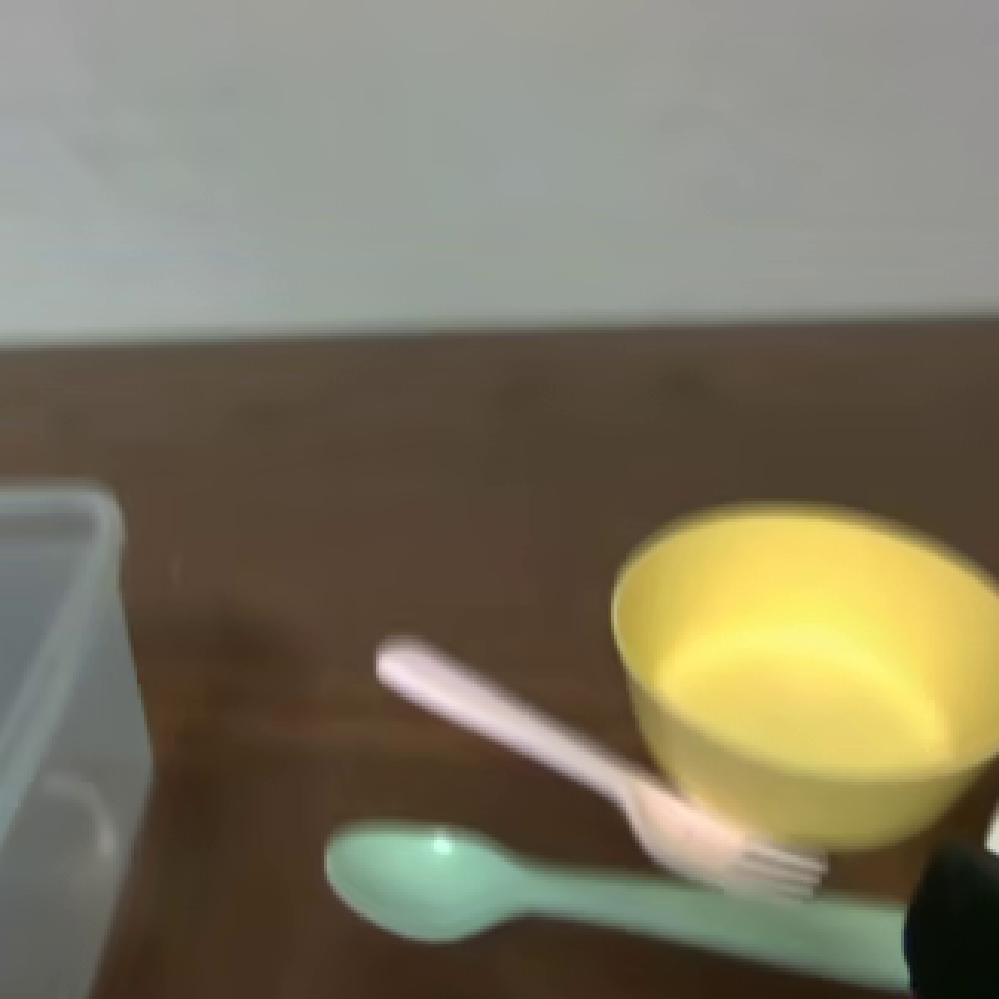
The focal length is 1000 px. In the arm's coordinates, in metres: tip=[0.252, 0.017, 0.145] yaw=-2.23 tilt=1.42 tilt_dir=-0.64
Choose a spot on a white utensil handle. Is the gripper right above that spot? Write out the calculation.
White utensil handle: at (420, 673)
Spot straight below the gripper: below the image
Gap right in the image ≈ -0.019 m
Gap up in the image ≈ 0.206 m
Image right, in the arm's axes = (cos(yaw), sin(yaw)) = (cos(-2.23), sin(-2.23)) = (-0.612, -0.790)
Image up, in the arm's axes = (-sin(yaw), cos(yaw)) = (0.790, -0.612)
Move = gap right × image right + gap up × image up = -0.019 × (-0.612, -0.790) + 0.206 × (0.790, -0.612) = (0.174, -0.111) m
New position = tip + move = (0.252, 0.017) + (0.174, -0.111) = (0.426, -0.094) m
Length of the move = √(0.174² + (-0.111)²) = 0.206 m
Lined up (within 0.02 m)? 0.206 ≥ 0.02, so no
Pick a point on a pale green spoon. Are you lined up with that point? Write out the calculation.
Pale green spoon: at (426, 881)
Spot straight below the gripper: below the image
Gap right in the image ≈ -0.016 m
Gap up in the image ≈ 0.117 m
Image right, in the arm's axes = (cos(yaw), sin(yaw)) = (cos(-2.23), sin(-2.23)) = (-0.612, -0.790)
Image up, in the arm's axes = (-sin(yaw), cos(yaw)) = (0.790, -0.612)
Move = gap right × image right + gap up × image up = -0.016 × (-0.612, -0.790) + 0.117 × (0.790, -0.612) = (0.102, -0.059) m
New position = tip + move = (0.252, 0.017) + (0.102, -0.059) = (0.354, -0.042) m
Length of the move = √(0.102² + (-0.059)²) = 0.118 m
Lined up (within 0.02 m)? 0.118 ≥ 0.02, so no
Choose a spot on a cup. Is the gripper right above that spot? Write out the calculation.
Cup: at (829, 643)
Spot straight below the gripper: below the image
Gap right in the image ≈ 0.124 m
Gap up in the image ≈ 0.210 m
Image right, in the arm's axes = (cos(yaw), sin(yaw)) = (cos(-2.23), sin(-2.23)) = (-0.612, -0.790)
Image up, in the arm's axes = (-sin(yaw), cos(yaw)) = (0.790, -0.612)
Move = gap right × image right + gap up × image up = 0.124 × (-0.612, -0.790) + 0.210 × (0.790, -0.612) = (0.090, -0.226) m
New position = tip + move = (0.252, 0.017) + (0.090, -0.226) = (0.342, -0.209) m
Length of the move = √(0.090² + (-0.226)²) = 0.243 m
Lined up (within 0.02 m)? 0.243 ≥ 0.02, so no
